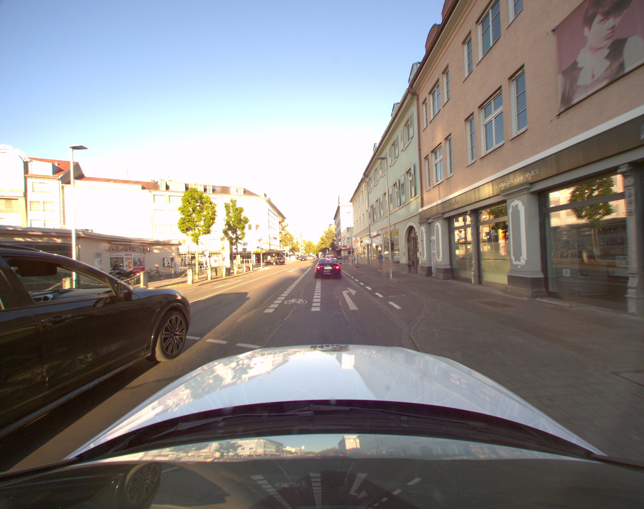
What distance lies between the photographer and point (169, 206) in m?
52.0

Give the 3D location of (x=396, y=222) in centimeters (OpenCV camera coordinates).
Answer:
(552, -242, 1905)

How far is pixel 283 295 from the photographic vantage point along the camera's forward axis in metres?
9.73

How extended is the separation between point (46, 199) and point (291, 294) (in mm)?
60506

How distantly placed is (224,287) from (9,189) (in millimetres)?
56757

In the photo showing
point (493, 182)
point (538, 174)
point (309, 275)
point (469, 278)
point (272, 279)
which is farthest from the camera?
point (309, 275)

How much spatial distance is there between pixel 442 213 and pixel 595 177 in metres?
6.36

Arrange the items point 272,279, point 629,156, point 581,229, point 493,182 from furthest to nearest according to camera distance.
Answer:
point 272,279, point 493,182, point 581,229, point 629,156

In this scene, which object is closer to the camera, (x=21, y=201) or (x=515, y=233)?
(x=515, y=233)

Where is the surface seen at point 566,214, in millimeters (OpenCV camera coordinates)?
(6251, -995, 6289)

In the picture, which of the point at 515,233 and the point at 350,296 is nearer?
the point at 515,233

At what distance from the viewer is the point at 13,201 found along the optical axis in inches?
1635

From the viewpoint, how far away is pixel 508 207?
7.69m

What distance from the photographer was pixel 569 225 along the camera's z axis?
624 cm

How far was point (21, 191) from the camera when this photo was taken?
137ft

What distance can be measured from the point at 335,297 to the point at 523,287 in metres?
5.85

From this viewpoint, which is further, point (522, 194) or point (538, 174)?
point (522, 194)

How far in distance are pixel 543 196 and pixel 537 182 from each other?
2.06ft

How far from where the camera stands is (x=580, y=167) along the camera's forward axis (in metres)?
5.58

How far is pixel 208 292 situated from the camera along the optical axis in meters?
12.3

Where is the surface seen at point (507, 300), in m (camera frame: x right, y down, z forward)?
(4.96, 1.28, 6.58)

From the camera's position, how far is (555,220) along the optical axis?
21.5 ft

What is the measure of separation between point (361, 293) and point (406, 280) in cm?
351
